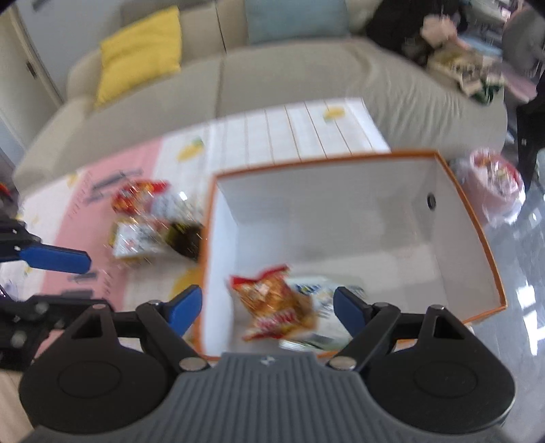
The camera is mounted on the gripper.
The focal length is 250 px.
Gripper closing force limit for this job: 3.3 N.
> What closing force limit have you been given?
3.3 N
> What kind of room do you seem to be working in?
A living room or lounge
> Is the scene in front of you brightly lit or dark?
Brightly lit
> Tell me how far into the scene the yellow cushion seen at column 140, row 51 sits, measured from the camera. Report lengths in centimeters.
78.6cm
> Depth of point column 73, row 168 from the viewer? Report lengths in centimeters.
64.8cm
> Find which of point column 278, row 118 and the beige sofa seen at column 279, row 82 lies farther from the camera.
the beige sofa seen at column 279, row 82
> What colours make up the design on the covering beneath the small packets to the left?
Pink, white and blue
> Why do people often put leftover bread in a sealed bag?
It keeps the bread from drying out and going stale too quickly.
